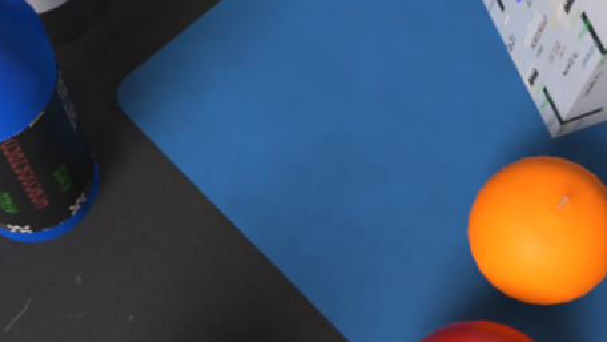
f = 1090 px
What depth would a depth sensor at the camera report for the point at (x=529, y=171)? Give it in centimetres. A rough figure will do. approx. 53 centimeters
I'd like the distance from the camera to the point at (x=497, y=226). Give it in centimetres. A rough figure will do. approx. 53 centimeters
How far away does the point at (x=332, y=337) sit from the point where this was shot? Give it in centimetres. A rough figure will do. approx. 56 centimeters
